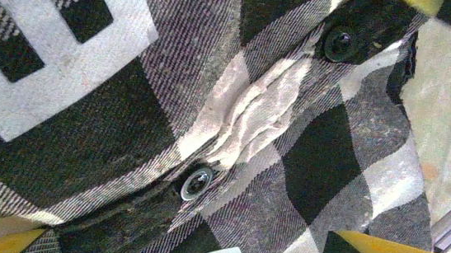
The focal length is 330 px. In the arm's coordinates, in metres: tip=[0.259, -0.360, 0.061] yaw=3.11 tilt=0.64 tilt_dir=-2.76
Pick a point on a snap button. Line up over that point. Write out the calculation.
Snap button: at (195, 181)
Spot straight below the gripper: (177, 214)
Gap right in the image ≈ 0.005 m
Gap up in the image ≈ 0.011 m
Image right, in the arm's axes = (cos(yaw), sin(yaw)) = (cos(3.11), sin(3.11)) = (-1.000, 0.032)
Image up, in the arm's axes = (-sin(yaw), cos(yaw)) = (-0.032, -1.000)
Move = gap right × image right + gap up × image up = 0.005 × (-1.000, 0.032) + 0.011 × (-0.032, -1.000) = (-0.005, -0.011) m
New position = tip + move = (0.259, -0.360) + (-0.005, -0.011) = (0.254, -0.371) m
Distance to move = √((-0.005)² + (-0.011)²) = 0.012 m
Lined up to begin with (within 0.02 m)? 0.012 < 0.02, so yes
